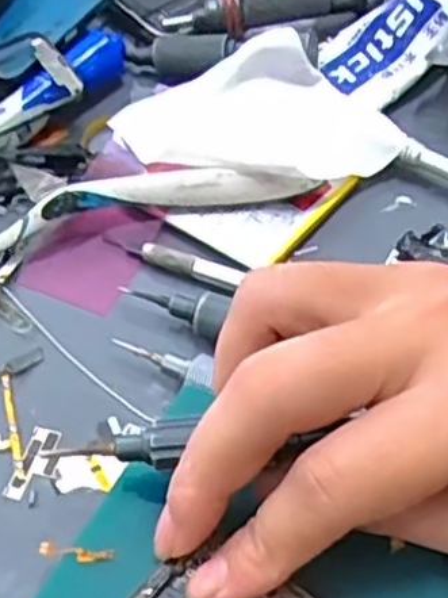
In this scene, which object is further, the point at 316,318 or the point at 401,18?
the point at 401,18

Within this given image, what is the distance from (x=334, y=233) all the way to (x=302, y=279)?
0.334 ft

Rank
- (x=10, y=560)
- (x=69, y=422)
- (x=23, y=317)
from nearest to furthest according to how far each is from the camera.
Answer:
1. (x=10, y=560)
2. (x=69, y=422)
3. (x=23, y=317)

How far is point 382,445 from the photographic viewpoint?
194 mm

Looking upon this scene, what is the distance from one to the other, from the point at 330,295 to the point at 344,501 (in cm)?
5.7

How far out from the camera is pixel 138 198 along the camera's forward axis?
1.069 ft

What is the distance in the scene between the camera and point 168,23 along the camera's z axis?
39.9cm

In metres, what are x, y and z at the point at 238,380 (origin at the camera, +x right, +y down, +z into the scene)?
(0.004, 0.021, 0.205)

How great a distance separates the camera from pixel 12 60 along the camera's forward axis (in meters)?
0.392

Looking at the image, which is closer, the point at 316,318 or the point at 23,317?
the point at 316,318

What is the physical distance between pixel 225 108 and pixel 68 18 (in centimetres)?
10.0

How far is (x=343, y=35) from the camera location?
381 mm

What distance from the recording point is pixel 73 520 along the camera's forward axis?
0.260 m

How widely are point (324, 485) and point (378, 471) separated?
0.013 m

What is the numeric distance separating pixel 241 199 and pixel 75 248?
0.070 metres

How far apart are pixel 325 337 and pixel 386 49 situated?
0.207 m

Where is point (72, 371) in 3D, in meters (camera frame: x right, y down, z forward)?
(-0.053, 0.026, 0.294)

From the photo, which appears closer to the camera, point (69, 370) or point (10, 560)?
point (10, 560)

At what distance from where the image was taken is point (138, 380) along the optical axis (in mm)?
290

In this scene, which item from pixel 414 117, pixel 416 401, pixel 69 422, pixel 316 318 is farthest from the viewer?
pixel 414 117

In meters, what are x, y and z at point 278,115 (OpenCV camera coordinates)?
(0.023, -0.077, 0.361)

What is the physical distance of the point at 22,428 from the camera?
283 millimetres

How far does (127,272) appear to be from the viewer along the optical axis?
31.9 cm
